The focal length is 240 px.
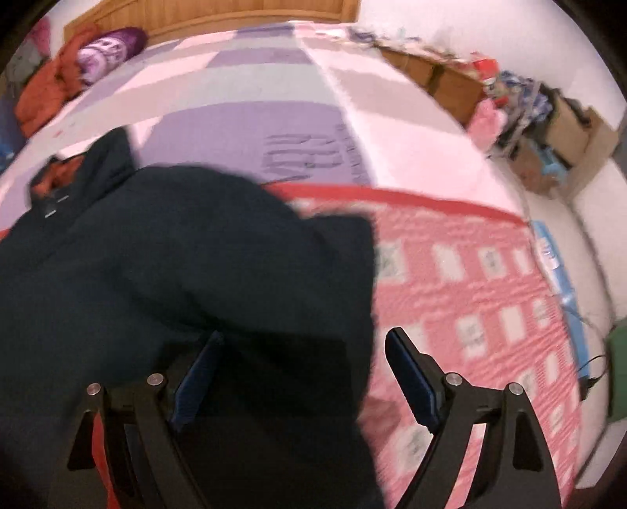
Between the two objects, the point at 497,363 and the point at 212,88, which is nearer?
the point at 497,363

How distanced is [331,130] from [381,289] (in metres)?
0.244

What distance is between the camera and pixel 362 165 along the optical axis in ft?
0.894

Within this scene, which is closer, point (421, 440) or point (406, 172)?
point (421, 440)

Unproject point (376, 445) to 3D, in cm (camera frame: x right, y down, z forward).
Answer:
(4.7, 12.9, 12.9)

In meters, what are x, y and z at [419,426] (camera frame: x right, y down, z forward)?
(0.084, 0.124, 0.138)

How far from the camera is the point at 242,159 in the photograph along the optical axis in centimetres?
25.2

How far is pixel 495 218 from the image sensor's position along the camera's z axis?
274mm

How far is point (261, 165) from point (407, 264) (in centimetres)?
18.6

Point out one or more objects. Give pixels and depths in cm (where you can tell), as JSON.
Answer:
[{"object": "jacket", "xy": [156, 274]}, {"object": "purple-and-white patchwork cover", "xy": [250, 117], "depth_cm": 30.4}]

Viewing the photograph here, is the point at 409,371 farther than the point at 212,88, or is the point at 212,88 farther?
the point at 212,88

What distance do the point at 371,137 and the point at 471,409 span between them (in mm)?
353

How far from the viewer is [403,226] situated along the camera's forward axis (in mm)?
230

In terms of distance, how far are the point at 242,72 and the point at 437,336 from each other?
25.10 inches

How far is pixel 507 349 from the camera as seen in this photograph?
0.176 meters

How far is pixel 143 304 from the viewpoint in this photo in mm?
120

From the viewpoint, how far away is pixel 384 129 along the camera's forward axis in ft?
1.097

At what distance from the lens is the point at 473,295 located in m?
0.203
